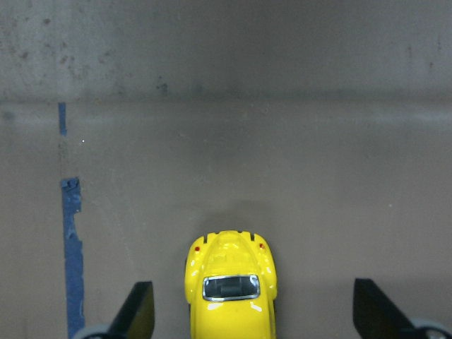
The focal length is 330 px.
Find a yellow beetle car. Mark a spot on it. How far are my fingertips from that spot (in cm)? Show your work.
Where the fingertips would meet: pixel (252, 289), depth ≈ 16.0 cm
Yellow beetle car: pixel (231, 289), depth ≈ 15.1 cm
Ahead = object depth - fingertip depth = 15.1 - 16.0 = -0.9 cm
Right of the fingertips ≈ -1.0 cm
Down from the fingertips ≈ -0.4 cm
Distance = sqrt(ahead^2 + right^2 + down^2) = sqrt((-0.9)^2 + (-1.0)^2 + (-0.4)^2) = 1.4 cm
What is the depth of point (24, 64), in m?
0.177
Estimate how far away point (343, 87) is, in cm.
17.7
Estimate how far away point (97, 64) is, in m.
0.177
